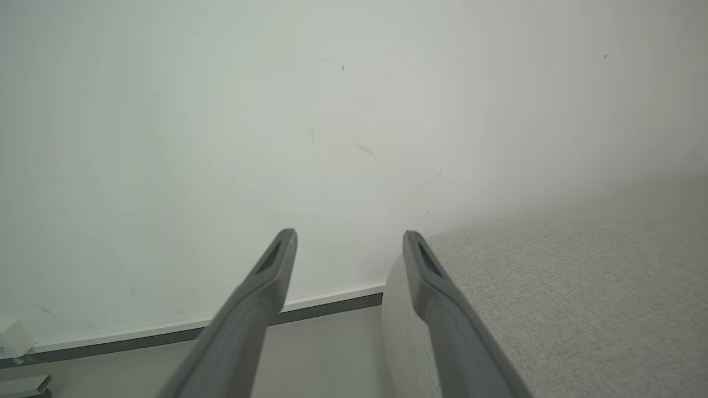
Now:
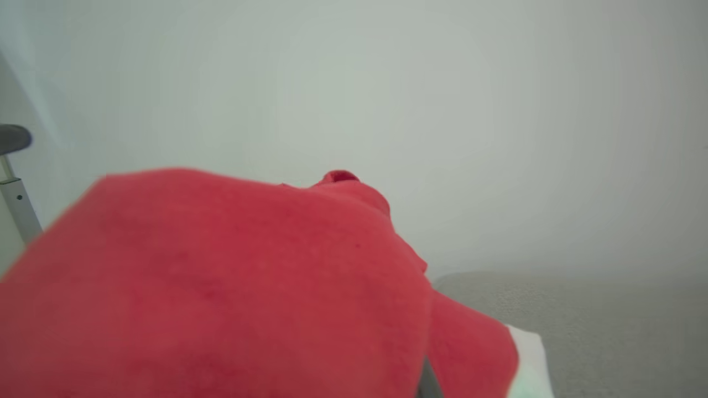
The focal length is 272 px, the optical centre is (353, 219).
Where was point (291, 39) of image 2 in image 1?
[154, 30]
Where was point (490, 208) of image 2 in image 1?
[425, 166]
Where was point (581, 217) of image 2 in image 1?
[514, 152]
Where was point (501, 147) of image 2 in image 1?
[419, 100]
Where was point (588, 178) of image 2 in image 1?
[510, 112]
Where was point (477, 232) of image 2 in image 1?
[420, 195]
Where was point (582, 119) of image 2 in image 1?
[489, 52]
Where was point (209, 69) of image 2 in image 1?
[70, 89]
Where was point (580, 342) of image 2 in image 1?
[544, 276]
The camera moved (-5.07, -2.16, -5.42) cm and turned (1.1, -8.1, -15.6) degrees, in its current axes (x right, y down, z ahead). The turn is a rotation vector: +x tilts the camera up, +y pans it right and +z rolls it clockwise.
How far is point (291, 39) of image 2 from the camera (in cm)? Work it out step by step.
Match in image 1: (154, 30)
Lens distortion: too large to triangulate
Depth ≈ 54.8 cm
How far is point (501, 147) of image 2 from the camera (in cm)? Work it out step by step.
Match in image 1: (419, 100)
Lens distortion: small
With the camera's turn undone = (419, 100) rotated by (-1.1, 8.1, 15.6) degrees = (491, 128)
Disparity in y = 128 − 147 = -19 px
Pixels from centre = 128 − 219 = -91 px
Depth = (focal length × move down − pixels from centre × move ahead) ÷ disparity = (272 × (-2.16) − (-91) × (-5.42)) ÷ (-19) = (-587.52 − 493.22) ÷ (-19) = -1080.74 ÷ (-19) = 56.9 cm
